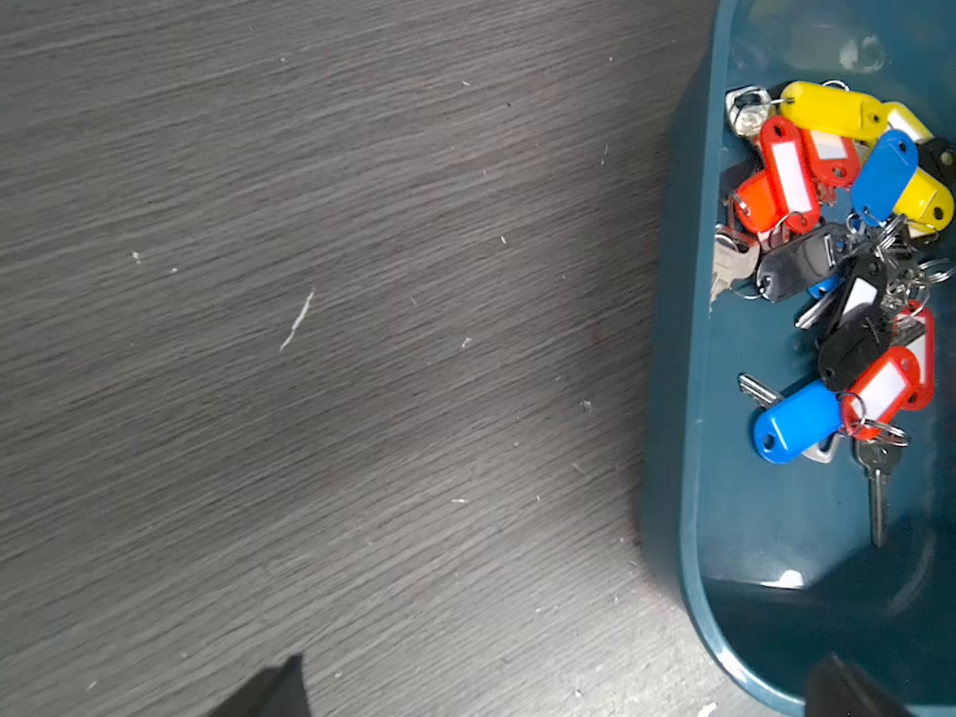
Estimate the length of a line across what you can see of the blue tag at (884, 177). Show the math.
True span ≈ 4.2 cm
Opposite edges: (861, 220), (908, 135)
Span in the image = sqrt((908 - 861)^2 + (220 - 135)^2) = 97 px
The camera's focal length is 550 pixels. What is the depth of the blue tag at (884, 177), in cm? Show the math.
Depth = focal length * true span / span in the image = 550 * 4.2 / 97 = 23.8 cm
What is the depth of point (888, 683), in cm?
17.6
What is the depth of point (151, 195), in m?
0.194
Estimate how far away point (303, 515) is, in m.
0.194
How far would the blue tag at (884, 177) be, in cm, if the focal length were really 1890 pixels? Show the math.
Depth = focal length * true span / span in the image = 1890 * 4.2 / 97 = 81.8 cm
